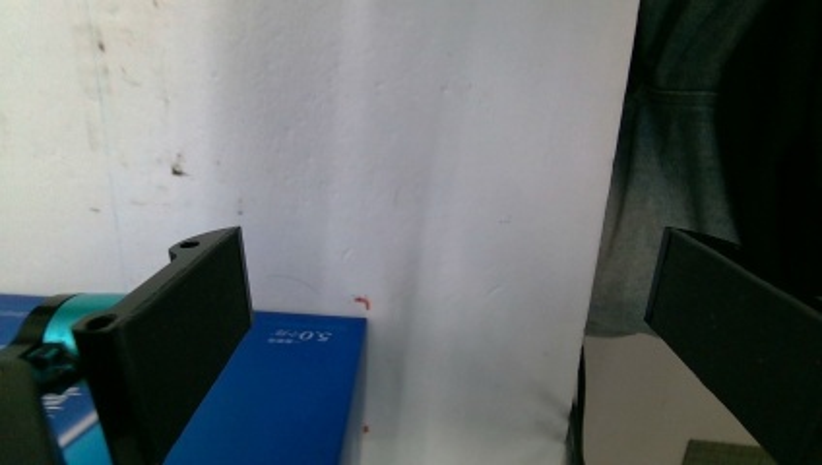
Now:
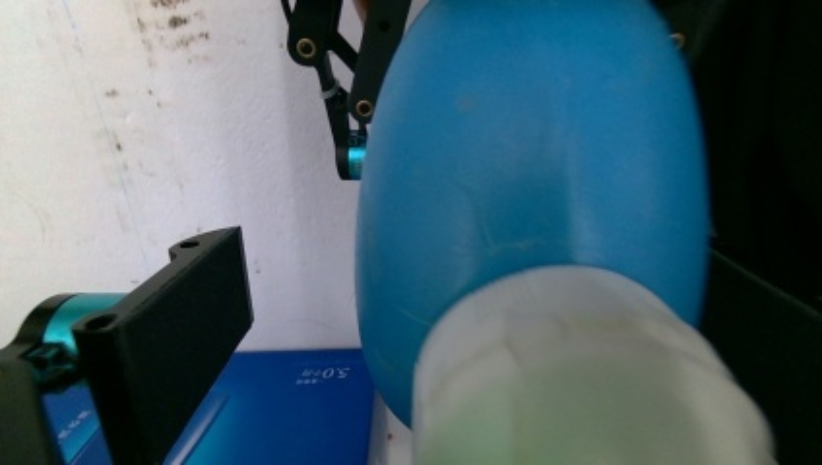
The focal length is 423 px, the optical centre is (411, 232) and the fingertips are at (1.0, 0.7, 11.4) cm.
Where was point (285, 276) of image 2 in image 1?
[271, 221]
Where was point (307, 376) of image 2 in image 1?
[281, 336]
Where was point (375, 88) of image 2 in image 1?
out of view
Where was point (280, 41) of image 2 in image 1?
out of view
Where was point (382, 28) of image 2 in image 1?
out of view
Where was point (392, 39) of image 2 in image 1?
out of view
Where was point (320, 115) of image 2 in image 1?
[335, 39]
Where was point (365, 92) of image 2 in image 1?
out of view
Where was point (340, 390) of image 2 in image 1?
[321, 360]
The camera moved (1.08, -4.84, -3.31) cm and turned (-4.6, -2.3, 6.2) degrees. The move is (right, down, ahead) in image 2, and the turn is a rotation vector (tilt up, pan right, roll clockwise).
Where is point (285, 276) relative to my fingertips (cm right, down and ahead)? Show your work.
In image 1: (271, 221)
Lens distortion: small
Corrected for the turn = (271, 221) rotated by (4.6, 2.3, -6.2) degrees = (287, 201)
Shift in y = 201 - 276 = -75 px
Pixels from centre = 201 - 232 = -31 px
Depth = (focal length × move down - pixels from centre × move ahead) / shift = (423 × (-4.84) - (-31) × (-3.31)) / (-75) = (-2047.32 - 102.61) / (-75) = -2149.93 / (-75) = 28.7 cm
Right of the camera = (x - centre x) × depth / focal length = (285 - 411) × 28.7 / 423 = -8.5 cm
Down from the camera = (y - centre y) × depth / focal length = (276 - 232) × 28.7 / 423 = 3.0 cm
From the fingertips = (right, down, depth) - fingertips = (-8.5, 3.0, 28.7) - (1.0, 0.7, 11.4) = (-9.5, 2.3, 17.3) cm
Between the fingers? no
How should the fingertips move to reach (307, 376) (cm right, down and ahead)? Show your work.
In image 1: (281, 336)
Lens distortion: small
Corrected for the turn = (281, 336) rotated by (4.6, 2.3, -6.2) degrees = (311, 312)
Shift in y = 312 - 376 = -64 px
Pixels from centre = 312 - 232 = 80 px
Depth = (focal length × move down - pixels from centre × move ahead) / shift = (423 × (-4.84) - 80 × (-3.31)) / (-64) = (-2047.32 - (-264.8)) / (-64) = -1782.52 / (-64) = 27.9 cm
Right of the camera = (x - centre x) × depth / focal length = (307 - 411) × 27.9 / 423 = -6.9 cm
Down from the camera = (y - centre y) × depth / focal length = (376 - 232) × 27.9 / 423 = 9.5 cm
From the fingertips = (right, down, depth) - fingertips = (-6.9, 9.5, 27.9) - (1.0, 0.7, 11.4) = (-7.9, 8.8, 16.5) cm
Between the fingers? no
